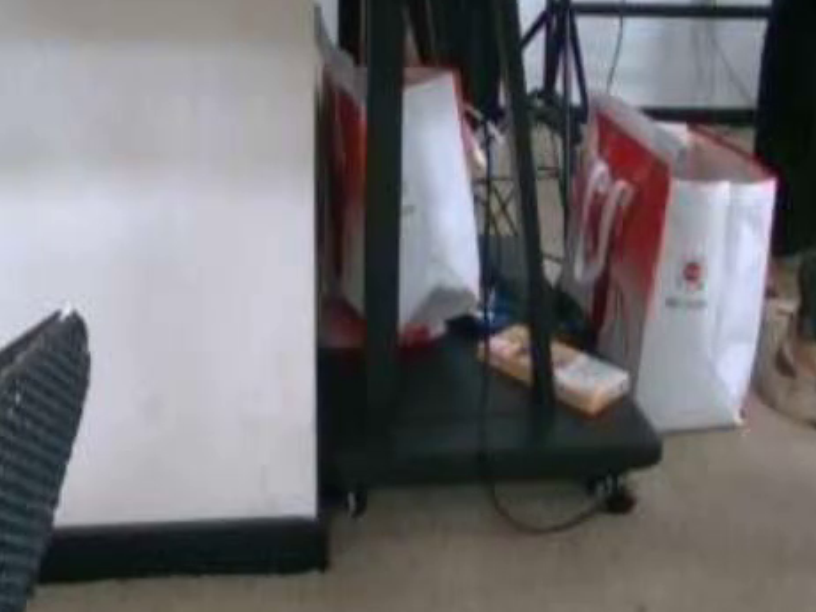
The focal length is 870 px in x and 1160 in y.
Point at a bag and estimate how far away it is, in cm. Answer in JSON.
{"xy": [671, 217], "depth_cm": 112.5}
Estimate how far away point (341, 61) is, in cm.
115.3
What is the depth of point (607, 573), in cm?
95.5
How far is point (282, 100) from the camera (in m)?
0.829
